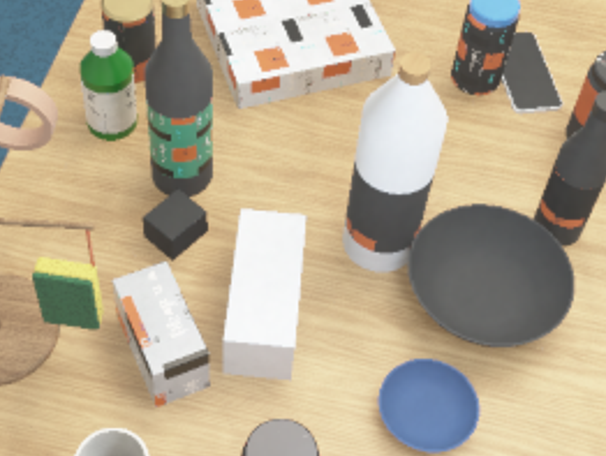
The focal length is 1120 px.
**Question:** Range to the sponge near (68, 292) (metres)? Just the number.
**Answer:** 1.11

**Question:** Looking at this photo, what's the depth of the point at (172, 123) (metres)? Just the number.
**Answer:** 1.25

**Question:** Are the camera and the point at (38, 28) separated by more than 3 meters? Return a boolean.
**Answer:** false

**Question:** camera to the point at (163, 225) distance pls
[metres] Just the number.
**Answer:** 1.29

